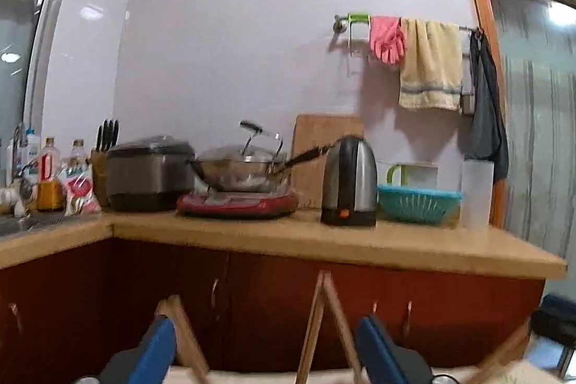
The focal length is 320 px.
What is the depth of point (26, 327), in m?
0.532
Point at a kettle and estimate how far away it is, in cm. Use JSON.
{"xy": [349, 183], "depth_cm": 74.4}
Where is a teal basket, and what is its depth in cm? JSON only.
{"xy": [410, 205], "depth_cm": 84.6}
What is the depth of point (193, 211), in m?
0.843
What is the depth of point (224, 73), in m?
1.214
